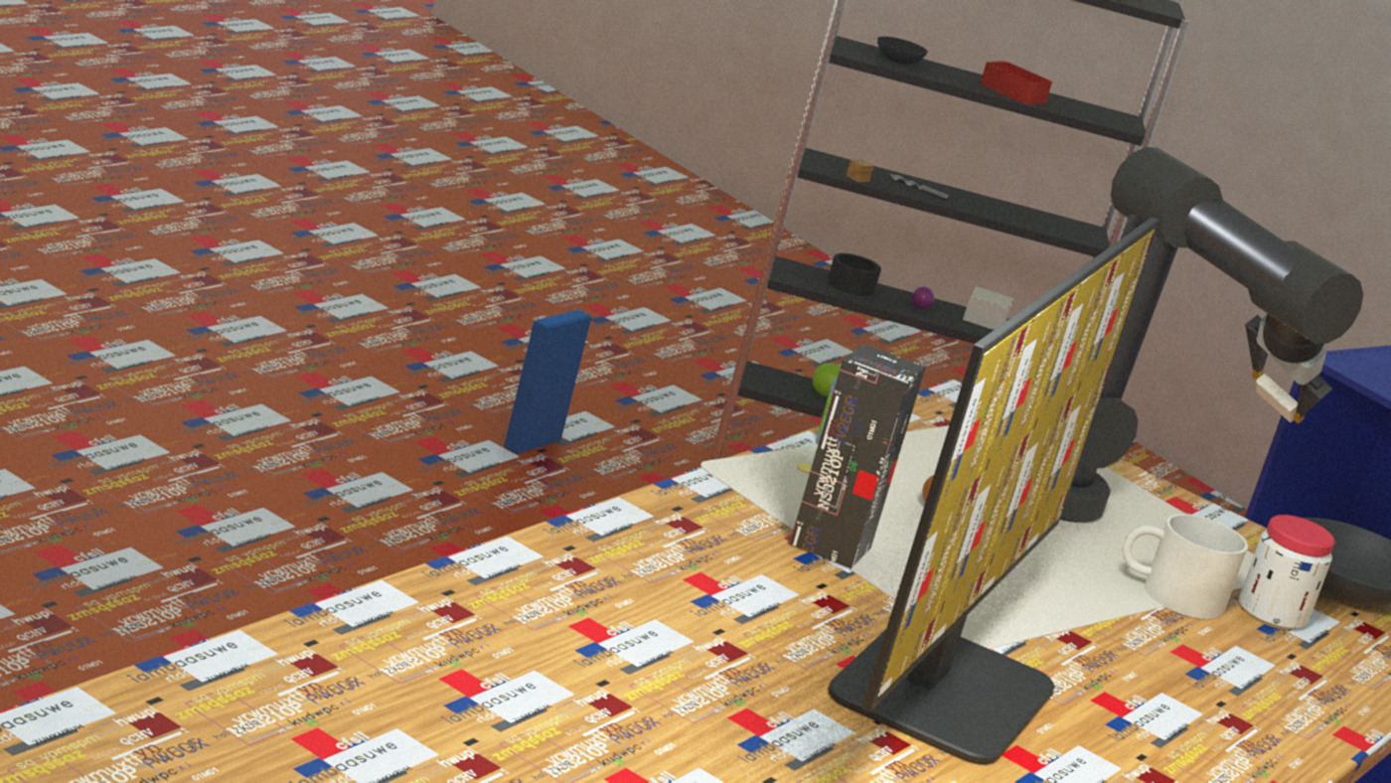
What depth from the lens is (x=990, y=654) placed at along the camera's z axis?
2526 mm

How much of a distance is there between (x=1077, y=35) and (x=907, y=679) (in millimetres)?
3742

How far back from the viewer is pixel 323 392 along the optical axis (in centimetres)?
502.9

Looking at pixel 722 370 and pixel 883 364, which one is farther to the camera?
pixel 722 370

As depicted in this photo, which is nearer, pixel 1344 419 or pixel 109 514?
pixel 1344 419

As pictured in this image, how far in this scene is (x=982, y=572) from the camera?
7.821 feet

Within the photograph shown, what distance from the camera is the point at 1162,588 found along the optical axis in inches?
108.57

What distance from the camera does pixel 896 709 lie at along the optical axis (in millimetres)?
2370

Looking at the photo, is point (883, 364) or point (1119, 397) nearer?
point (883, 364)

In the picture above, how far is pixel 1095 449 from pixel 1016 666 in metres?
0.439

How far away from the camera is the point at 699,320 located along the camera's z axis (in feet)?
19.438

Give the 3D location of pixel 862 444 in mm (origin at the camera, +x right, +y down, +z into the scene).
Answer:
(168, 53, 2609)

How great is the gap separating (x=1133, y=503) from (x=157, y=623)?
5.651 ft

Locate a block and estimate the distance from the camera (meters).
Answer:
(1277, 396), 3.050 meters

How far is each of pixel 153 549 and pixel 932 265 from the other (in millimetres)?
2595

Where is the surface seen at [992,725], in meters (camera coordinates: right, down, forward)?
(0.273, 0.308, 2.388)

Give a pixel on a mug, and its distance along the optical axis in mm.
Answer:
(1190, 564), 2733 mm

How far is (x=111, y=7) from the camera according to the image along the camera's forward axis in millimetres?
7053

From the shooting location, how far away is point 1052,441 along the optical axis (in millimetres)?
2457
